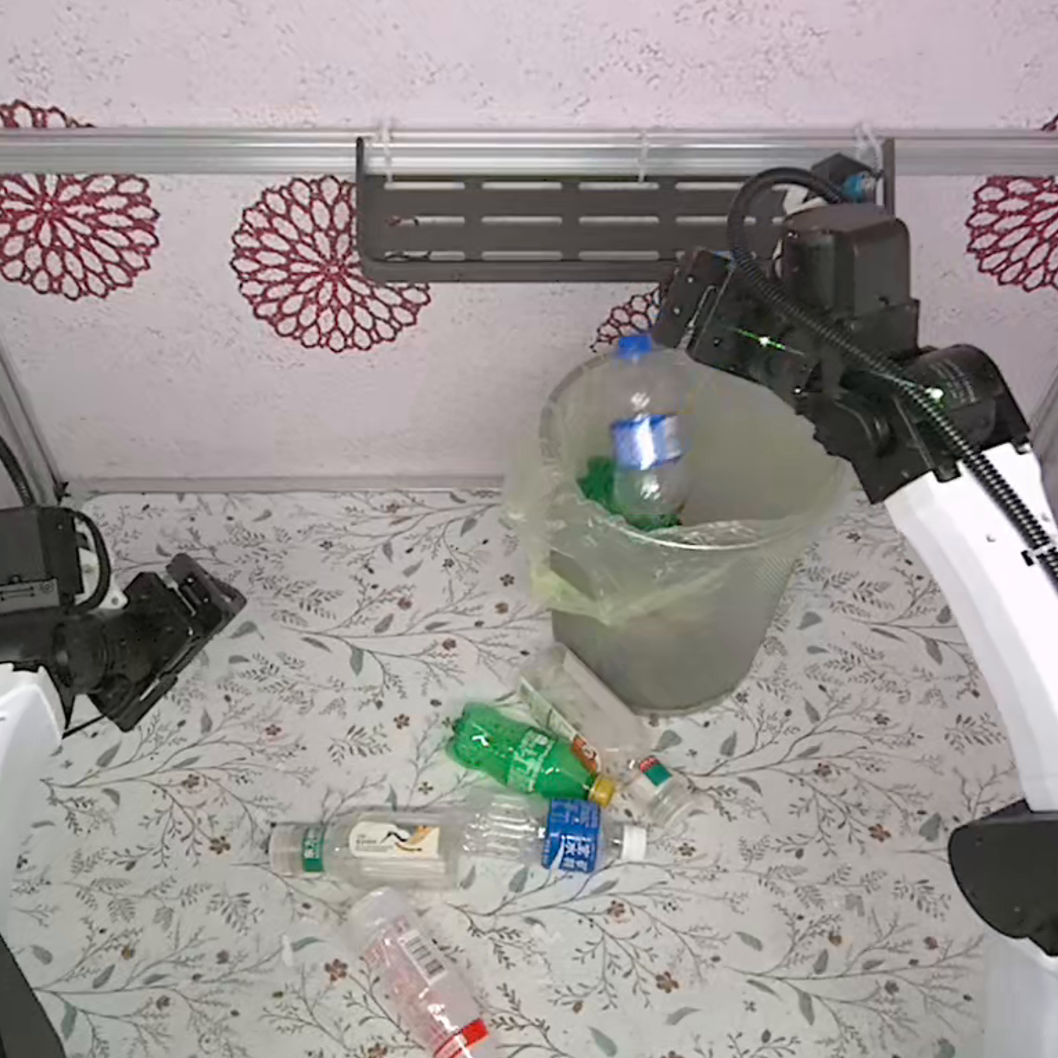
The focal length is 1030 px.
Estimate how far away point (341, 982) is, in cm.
86.6
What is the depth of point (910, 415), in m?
0.519
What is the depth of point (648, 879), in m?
0.920
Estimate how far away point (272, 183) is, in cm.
98.8
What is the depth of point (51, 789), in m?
0.981
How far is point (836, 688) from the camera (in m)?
1.061
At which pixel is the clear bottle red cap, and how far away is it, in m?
(436, 996), 0.808 m
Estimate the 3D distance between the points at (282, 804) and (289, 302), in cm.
52.0
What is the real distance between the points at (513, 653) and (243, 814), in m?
0.315
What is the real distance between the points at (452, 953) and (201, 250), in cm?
72.1
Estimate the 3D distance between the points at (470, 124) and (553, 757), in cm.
58.6
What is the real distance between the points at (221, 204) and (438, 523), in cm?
41.2
